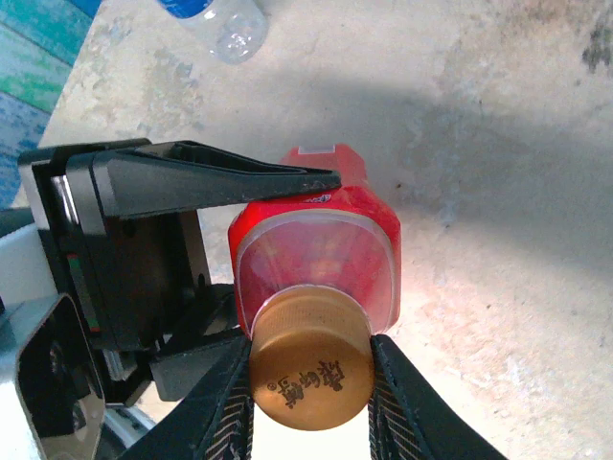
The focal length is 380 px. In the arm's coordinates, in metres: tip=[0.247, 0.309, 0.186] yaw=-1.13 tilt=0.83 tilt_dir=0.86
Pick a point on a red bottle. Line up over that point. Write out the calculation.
Red bottle: pixel (321, 230)
Spot straight below the gripper: (312, 355)
Offset right in the picture ≈ -0.003 m
Offset up in the picture ≈ 0.036 m
Picture right, in the arm's axes = (cos(yaw), sin(yaw)) = (cos(-1.13), sin(-1.13)) = (0.427, -0.904)
Picture up, in the arm's axes = (-sin(yaw), cos(yaw)) = (0.904, 0.427)
Move = offset right × picture right + offset up × picture up = -0.003 × (0.427, -0.904) + 0.036 × (0.904, 0.427) = (0.031, 0.018) m
Target = tip + move = (0.247, 0.309) + (0.031, 0.018) = (0.278, 0.327) m
Distance to move = √(0.031² + 0.018²) = 0.036 m
Already lined up (within 0.02 m)? 0.036 ≥ 0.02, so no
